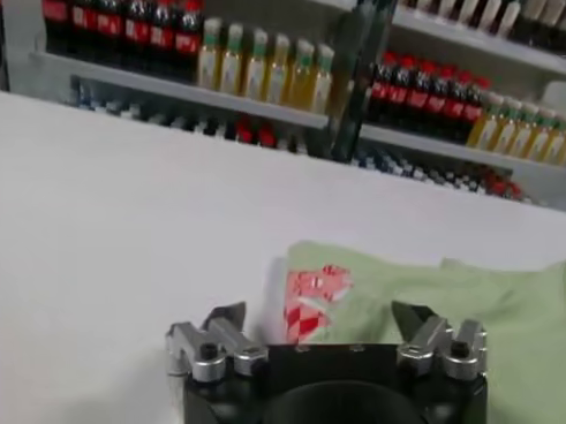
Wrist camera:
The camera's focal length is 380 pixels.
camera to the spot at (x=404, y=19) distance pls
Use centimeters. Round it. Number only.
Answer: 114
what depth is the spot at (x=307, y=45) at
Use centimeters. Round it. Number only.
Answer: 121
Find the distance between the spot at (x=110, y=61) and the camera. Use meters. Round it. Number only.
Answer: 1.16
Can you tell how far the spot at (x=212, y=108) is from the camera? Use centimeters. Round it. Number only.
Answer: 146
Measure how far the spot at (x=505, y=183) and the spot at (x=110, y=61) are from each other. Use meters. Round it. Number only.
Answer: 1.47
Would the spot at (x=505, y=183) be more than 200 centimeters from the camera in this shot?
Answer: no
